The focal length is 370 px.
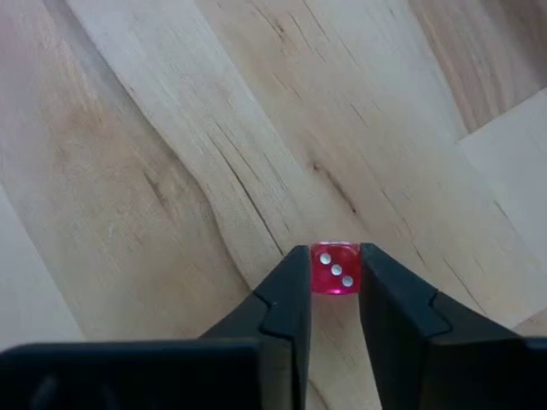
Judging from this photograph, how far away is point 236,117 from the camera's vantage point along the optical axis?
120mm

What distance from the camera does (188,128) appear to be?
122 millimetres

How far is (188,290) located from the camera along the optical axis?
0.392 ft

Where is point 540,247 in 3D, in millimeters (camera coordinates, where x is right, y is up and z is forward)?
(79, -13, 102)

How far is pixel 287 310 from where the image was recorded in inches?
2.65

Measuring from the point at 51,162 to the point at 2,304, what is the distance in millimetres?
50

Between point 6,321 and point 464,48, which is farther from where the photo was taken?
point 6,321

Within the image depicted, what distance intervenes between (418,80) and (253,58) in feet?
0.172

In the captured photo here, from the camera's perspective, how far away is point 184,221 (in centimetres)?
12.1

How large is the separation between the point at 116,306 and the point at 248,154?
65 millimetres

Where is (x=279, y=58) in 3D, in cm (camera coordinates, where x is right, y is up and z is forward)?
(0.2, 4.7, 11.8)

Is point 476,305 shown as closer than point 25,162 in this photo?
Yes

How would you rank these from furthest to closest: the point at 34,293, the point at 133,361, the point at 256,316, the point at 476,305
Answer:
1. the point at 34,293
2. the point at 476,305
3. the point at 256,316
4. the point at 133,361

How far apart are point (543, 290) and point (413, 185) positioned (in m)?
0.049

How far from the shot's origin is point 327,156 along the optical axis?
0.375 feet

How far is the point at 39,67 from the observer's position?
13.2 cm

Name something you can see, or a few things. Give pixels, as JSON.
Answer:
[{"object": "tiny red see-through die", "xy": [335, 270]}]

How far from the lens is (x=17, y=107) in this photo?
13.3cm
